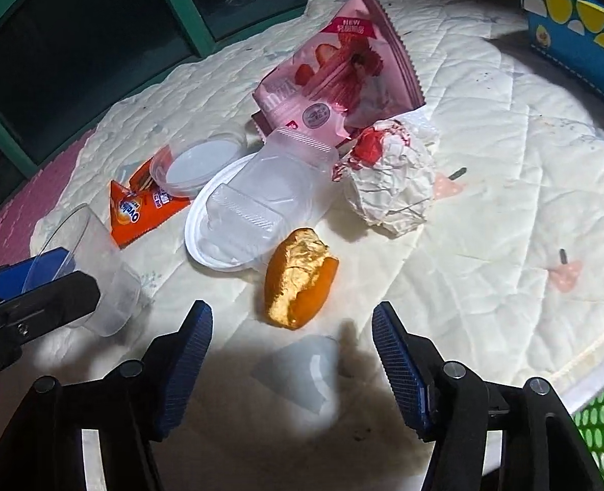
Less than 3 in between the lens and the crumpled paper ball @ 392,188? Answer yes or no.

no

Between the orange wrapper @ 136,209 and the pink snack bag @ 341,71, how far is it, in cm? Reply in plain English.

As the crow flies, the pink snack bag @ 341,71 to the orange wrapper @ 136,209 is 20.6 cm.

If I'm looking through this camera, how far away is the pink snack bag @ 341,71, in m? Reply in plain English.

In camera coordinates, the pink snack bag @ 341,71 has a depth of 0.172 m.

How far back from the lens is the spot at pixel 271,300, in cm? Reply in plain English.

The depth of the spot at pixel 271,300 is 14.5 cm.

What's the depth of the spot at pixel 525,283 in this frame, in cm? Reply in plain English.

The spot at pixel 525,283 is at a depth of 12.6 cm.

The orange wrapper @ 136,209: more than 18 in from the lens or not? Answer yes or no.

no

